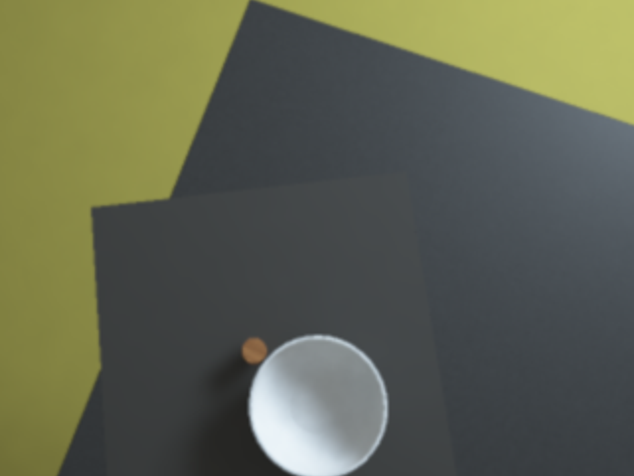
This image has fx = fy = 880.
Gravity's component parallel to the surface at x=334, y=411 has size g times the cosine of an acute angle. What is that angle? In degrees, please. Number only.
88

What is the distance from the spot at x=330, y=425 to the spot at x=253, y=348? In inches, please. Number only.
5.4

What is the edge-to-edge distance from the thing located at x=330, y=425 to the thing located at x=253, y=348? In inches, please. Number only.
0.4

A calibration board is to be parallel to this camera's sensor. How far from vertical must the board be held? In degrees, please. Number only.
79

